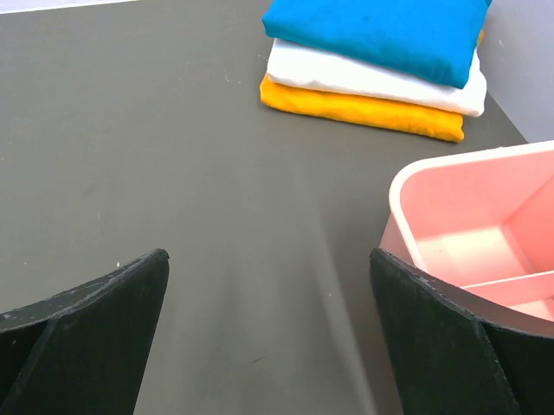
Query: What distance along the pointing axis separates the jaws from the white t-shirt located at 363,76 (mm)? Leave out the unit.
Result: 177
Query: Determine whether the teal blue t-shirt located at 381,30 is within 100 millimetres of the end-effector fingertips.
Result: No.
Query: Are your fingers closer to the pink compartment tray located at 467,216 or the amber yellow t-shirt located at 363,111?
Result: pink compartment tray
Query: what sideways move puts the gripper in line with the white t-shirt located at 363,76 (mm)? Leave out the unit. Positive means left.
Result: -75
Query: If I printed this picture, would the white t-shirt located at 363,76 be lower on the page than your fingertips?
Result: No.
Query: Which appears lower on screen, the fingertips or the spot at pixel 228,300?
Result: The spot at pixel 228,300.
